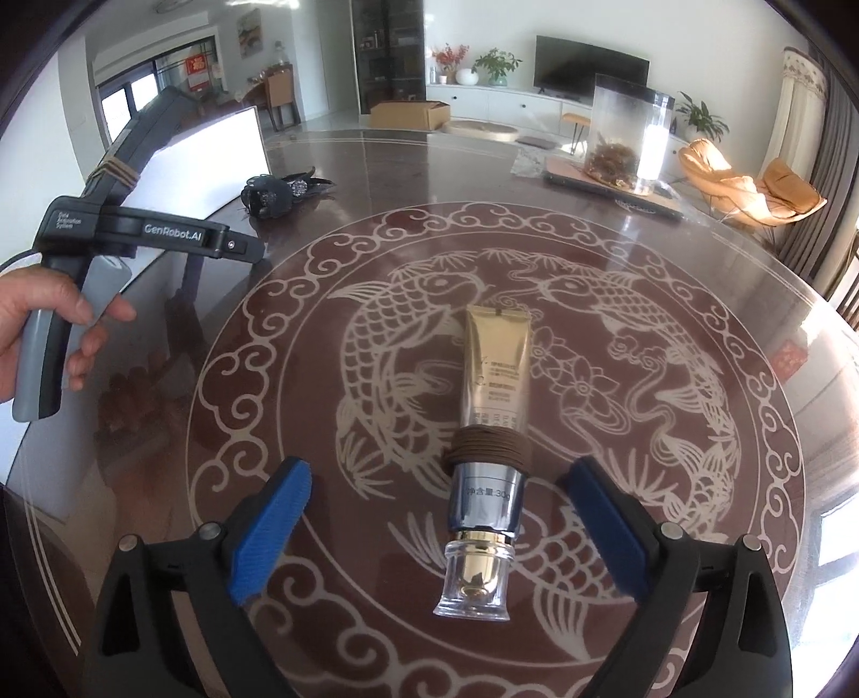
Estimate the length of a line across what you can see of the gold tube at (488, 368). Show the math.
Actual size ≈ 2.4 cm
Endpoints: (465, 367), (528, 370)
Size in pixels = √((528 - 465)² + (370 - 367)²) = 63 px
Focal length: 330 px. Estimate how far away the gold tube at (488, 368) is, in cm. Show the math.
Distance from the camera = focal length · actual size / size in pixels = 330 · 2.4 / 63 = 12.6 cm
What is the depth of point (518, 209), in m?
0.242
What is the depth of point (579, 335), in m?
0.159
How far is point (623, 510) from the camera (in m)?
0.074
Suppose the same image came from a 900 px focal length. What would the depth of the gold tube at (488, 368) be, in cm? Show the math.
Distance from the camera = focal length · actual size / size in pixels = 900 · 2.4 / 63 = 34.3 cm
